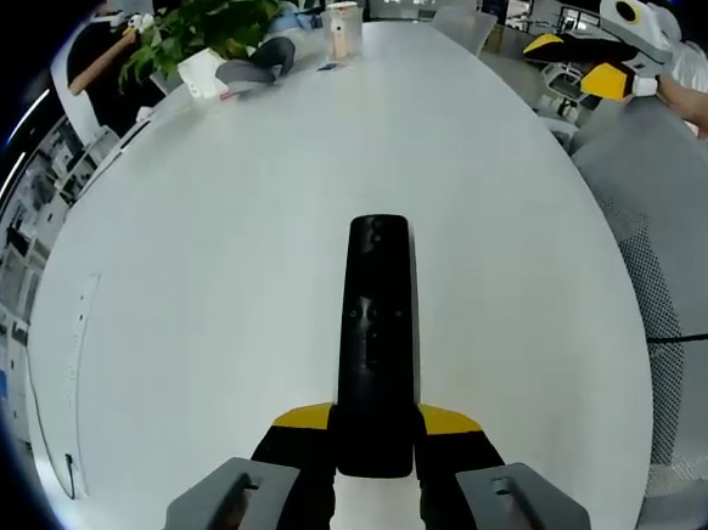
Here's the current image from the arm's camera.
[request] Roughly how much farther back than the point at column 374, row 221 is the white bench at column 222, row 232?
[reply] About 0.047m further away.
[request] Roughly how much farther back than the remote at column 378, row 342 is the point at column 492, row 172?
[reply] About 0.080m further away.
[request] Roughly how much farther back than the point at column 503, row 447 is the point at column 527, row 326?
[reply] About 0.032m further away.
[request] Looking at this photo, what's the depth of the point at column 263, row 372?
[reply] Its depth is about 0.135m.
